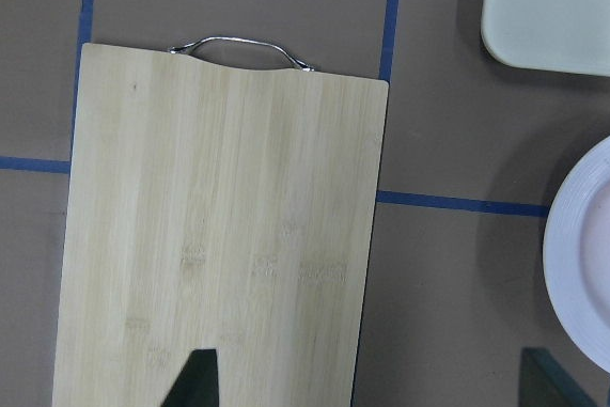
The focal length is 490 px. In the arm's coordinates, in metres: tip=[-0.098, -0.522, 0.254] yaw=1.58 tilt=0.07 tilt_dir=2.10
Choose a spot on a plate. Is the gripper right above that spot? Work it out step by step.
Plate: pixel (607, 299)
Going straight down, the gripper lands at: (323, 234)
Gap right in the picture ≈ 0.246 m
Gap up in the picture ≈ -0.064 m
Picture right, in the arm's axes = (cos(yaw), sin(yaw)) = (cos(1.58), sin(1.58)) = (-0.009, 1.000)
Picture up, in the arm's axes = (-sin(yaw), cos(yaw)) = (-1.000, -0.009)
Move = gap right × picture right + gap up × picture up = 0.246 × (-0.009, 1.000) + (-0.064) × (-1.000, -0.009) = (0.062, 0.247) m
Target = tip + move = (-0.098, -0.522) + (0.062, 0.247) = (-0.036, -0.275) m
Length of the move = √(0.062² + 0.247²) = 0.255 m
Lined up (within 0.02 m)? 0.255 ≥ 0.02, so no
